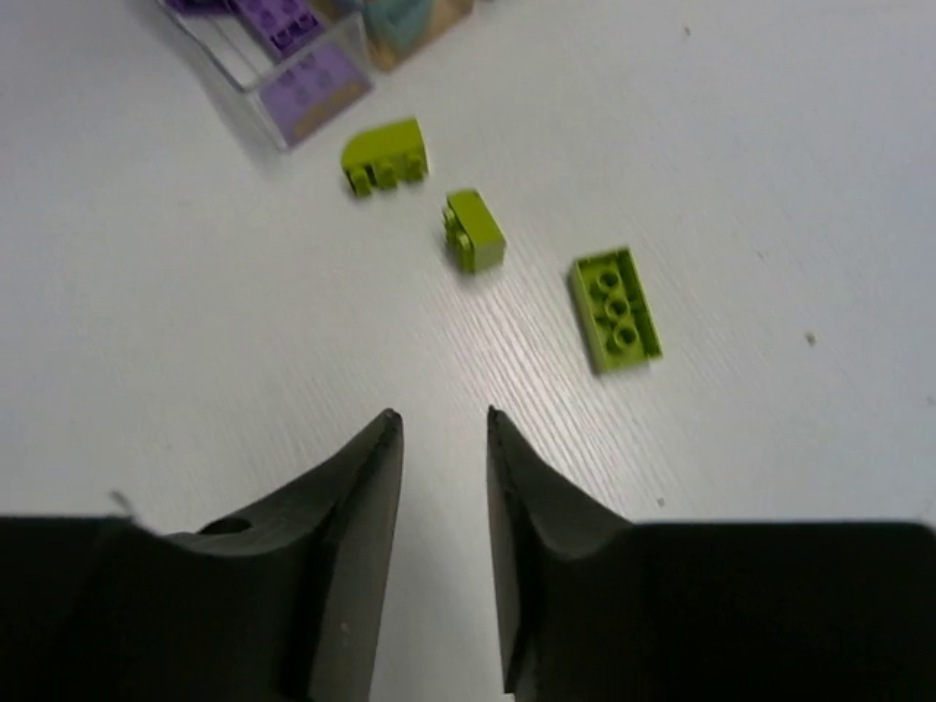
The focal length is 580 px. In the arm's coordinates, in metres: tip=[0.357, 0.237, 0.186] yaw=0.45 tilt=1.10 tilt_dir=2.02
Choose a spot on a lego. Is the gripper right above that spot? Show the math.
Lego: at (612, 307)
Spot straight below the gripper: (453, 456)
Offset right in the image ≈ 0.086 m
Offset up in the image ≈ 0.081 m
Image right, in the arm's axes = (cos(yaw), sin(yaw)) = (cos(0.45), sin(0.45)) = (0.900, 0.435)
Image up, in the arm's axes = (-sin(yaw), cos(yaw)) = (-0.435, 0.900)
Move = offset right × image right + offset up × image up = 0.086 × (0.900, 0.435) + 0.081 × (-0.435, 0.900) = (0.042, 0.110) m
Target = tip + move = (0.357, 0.237) + (0.042, 0.110) = (0.399, 0.347) m
Length of the move = √(0.042² + 0.110²) = 0.118 m
Lined up (within 0.02 m)? 0.118 ≥ 0.02, so no
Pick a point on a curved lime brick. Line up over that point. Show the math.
Curved lime brick: at (385, 154)
Spot straight below the gripper: (453, 456)
Offset right in the image ≈ -0.040 m
Offset up in the image ≈ 0.160 m
Image right, in the arm's axes = (cos(yaw), sin(yaw)) = (cos(0.45), sin(0.45)) = (0.900, 0.435)
Image up, in the arm's axes = (-sin(yaw), cos(yaw)) = (-0.435, 0.900)
Move = offset right × image right + offset up × image up = -0.040 × (0.900, 0.435) + 0.160 × (-0.435, 0.900) = (-0.106, 0.127) m
Target = tip + move = (0.357, 0.237) + (-0.106, 0.127) = (0.251, 0.364) m
Length of the move = √((-0.106)² + 0.127²) = 0.165 m
Lined up before moving (within 0.02 m)? 0.165 ≥ 0.02, so no
